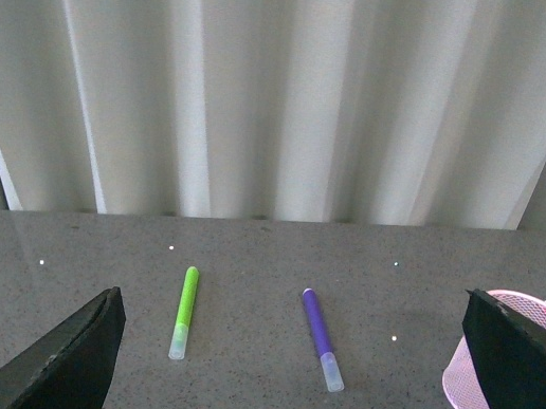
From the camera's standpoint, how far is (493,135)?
0.63 m

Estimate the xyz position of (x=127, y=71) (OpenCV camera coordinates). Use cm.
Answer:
(-19.2, -17.5, 55.0)

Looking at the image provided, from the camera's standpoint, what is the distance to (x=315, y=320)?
18.38 inches

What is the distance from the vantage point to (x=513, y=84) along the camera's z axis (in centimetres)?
59.4

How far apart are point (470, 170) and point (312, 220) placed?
258 mm

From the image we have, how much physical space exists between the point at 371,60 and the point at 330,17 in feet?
0.35

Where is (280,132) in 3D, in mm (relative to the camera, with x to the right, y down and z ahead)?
(11, -103, 611)

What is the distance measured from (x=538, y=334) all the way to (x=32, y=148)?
0.66 meters

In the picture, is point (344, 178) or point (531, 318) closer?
point (531, 318)

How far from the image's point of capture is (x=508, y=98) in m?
0.60

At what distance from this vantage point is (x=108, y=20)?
50.6 centimetres

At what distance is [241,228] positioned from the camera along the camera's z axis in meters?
0.63

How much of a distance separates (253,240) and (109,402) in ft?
0.98

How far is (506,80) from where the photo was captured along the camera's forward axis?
23.54 inches

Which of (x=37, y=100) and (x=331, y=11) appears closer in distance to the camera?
(x=331, y=11)

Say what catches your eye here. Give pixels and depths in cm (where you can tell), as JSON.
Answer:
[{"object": "pink cup", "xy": [469, 386]}, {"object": "green pen", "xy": [185, 312], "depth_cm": 46.1}]

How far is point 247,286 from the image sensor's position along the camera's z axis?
0.52 meters

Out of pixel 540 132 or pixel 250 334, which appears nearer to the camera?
pixel 250 334
